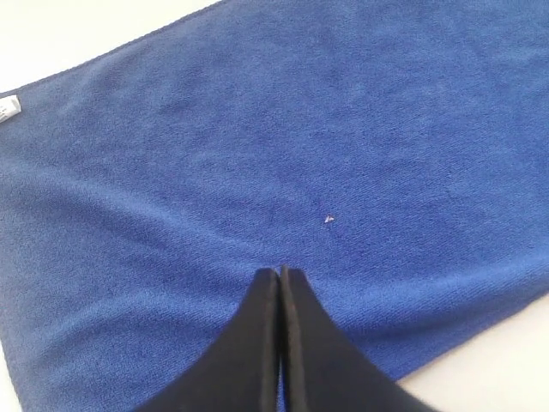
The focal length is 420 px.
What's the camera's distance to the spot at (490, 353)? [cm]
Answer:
21.8 centimetres.
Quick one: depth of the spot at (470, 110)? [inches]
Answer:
10.4 inches.
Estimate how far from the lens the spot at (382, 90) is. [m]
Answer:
0.276 metres.
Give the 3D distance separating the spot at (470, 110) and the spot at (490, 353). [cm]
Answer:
14.1 centimetres.
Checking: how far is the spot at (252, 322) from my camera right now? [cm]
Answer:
8.7 centimetres.
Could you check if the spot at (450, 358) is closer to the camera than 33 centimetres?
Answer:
Yep.
